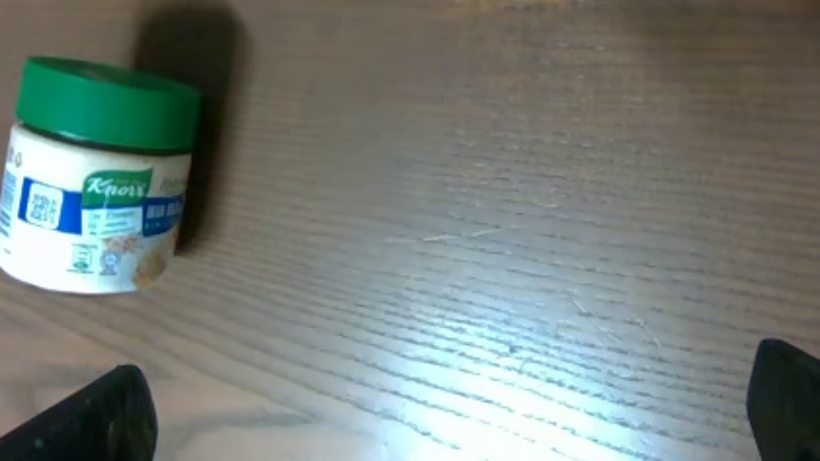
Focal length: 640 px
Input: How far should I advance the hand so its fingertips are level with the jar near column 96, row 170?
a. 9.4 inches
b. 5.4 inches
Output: b
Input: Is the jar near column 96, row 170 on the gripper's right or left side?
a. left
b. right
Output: a
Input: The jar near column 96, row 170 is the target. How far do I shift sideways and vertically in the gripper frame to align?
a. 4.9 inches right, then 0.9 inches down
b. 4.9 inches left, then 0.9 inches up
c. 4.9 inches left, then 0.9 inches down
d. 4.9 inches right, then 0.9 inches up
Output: c
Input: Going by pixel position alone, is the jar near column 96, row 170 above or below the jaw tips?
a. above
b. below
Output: a
